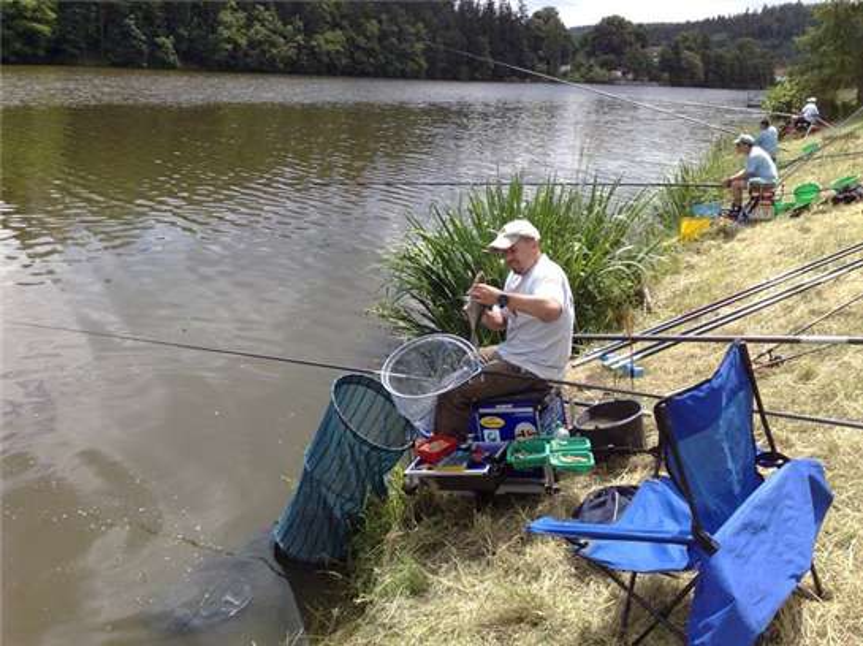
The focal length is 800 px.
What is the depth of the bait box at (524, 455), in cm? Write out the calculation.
Opposite edges: (506, 453), (548, 453)
Physical span ≈ 22.3 cm
Apparent span = 548 − 506 = 42 px
Depth = focal length × physical span ÷ apparent span = 800 × 22.3 ÷ 42 = 424.8 cm
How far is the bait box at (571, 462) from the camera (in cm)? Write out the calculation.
Opposite edges: (549, 462), (595, 462)
Physical span ≈ 23.4 cm
Apparent span = 595 − 549 = 46 px
Depth = focal length × physical span ÷ apparent span = 800 × 23.4 ÷ 46 = 407.0 cm
